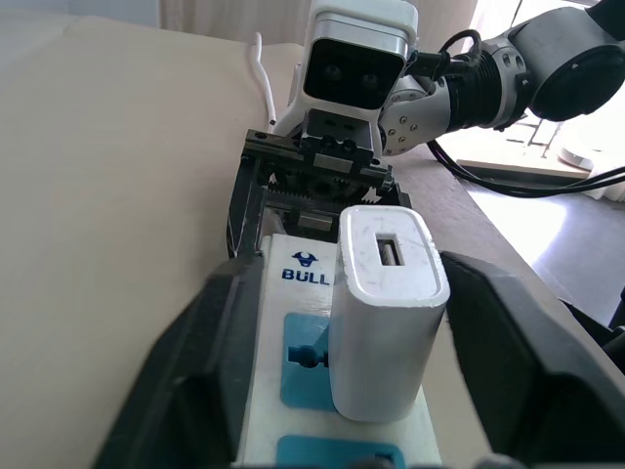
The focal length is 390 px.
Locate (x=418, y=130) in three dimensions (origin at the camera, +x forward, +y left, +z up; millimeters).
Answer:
(284, -78, 78)

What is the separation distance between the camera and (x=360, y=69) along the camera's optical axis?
0.532ft

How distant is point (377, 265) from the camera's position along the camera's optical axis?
0.088m

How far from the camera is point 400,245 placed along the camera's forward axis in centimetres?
9.4

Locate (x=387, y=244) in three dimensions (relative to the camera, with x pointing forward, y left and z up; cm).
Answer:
(9.7, -1.9, -0.2)

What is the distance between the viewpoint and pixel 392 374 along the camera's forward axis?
89 millimetres

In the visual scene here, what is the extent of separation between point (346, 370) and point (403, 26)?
0.137m

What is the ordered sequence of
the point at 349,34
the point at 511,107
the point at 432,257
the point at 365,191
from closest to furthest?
the point at 432,257, the point at 349,34, the point at 365,191, the point at 511,107

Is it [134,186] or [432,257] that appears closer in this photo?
[432,257]

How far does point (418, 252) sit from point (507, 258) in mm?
194

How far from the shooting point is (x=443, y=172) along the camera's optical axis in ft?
1.140

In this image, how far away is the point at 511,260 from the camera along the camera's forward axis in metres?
0.255

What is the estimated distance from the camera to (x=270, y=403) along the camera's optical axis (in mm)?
99

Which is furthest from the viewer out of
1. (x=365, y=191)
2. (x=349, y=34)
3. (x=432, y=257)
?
(x=365, y=191)

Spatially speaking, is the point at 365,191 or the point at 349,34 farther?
the point at 365,191

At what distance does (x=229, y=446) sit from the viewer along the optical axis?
0.073 metres

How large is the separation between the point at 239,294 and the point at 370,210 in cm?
4.4

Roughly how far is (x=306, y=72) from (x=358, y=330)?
0.126m

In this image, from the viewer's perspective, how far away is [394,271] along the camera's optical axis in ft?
0.283

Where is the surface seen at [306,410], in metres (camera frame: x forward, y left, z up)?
(0.098, 0.002, -0.045)

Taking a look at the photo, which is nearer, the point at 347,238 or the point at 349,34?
the point at 347,238

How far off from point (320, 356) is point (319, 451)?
27mm

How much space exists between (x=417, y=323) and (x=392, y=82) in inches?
4.79
